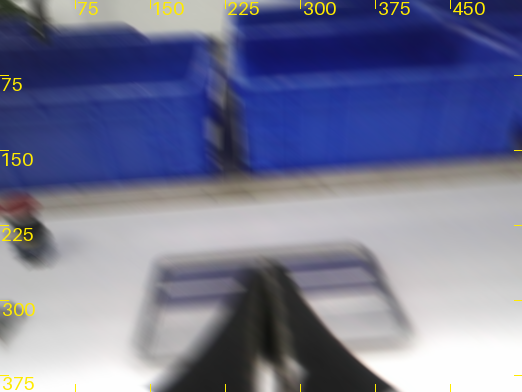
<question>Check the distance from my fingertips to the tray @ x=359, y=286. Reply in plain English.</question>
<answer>Roughly 0.296 m.</answer>
